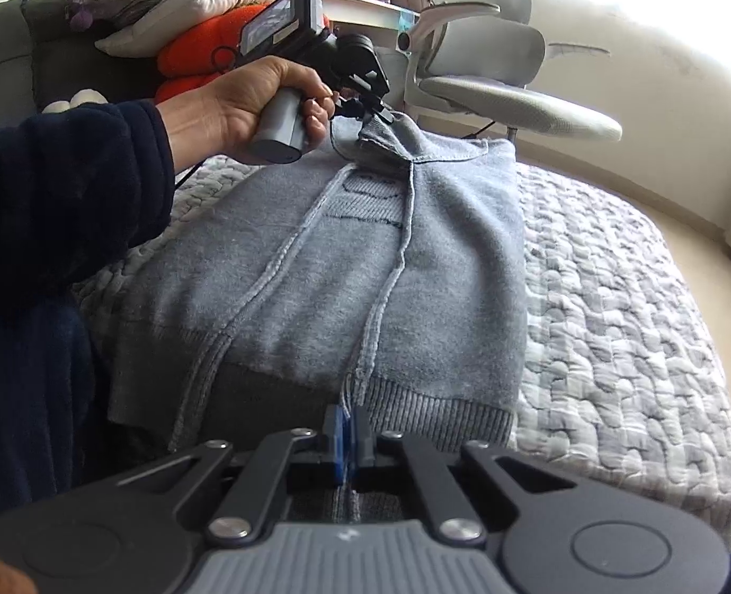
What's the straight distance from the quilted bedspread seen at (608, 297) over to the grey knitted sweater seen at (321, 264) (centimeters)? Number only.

21.9

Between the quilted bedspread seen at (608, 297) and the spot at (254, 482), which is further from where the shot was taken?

quilted bedspread seen at (608, 297)

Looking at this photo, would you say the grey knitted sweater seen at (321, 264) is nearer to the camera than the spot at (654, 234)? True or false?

True.

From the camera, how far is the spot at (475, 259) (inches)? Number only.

10.6

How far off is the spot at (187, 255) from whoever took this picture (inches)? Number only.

9.9

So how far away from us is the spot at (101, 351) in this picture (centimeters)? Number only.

22.6

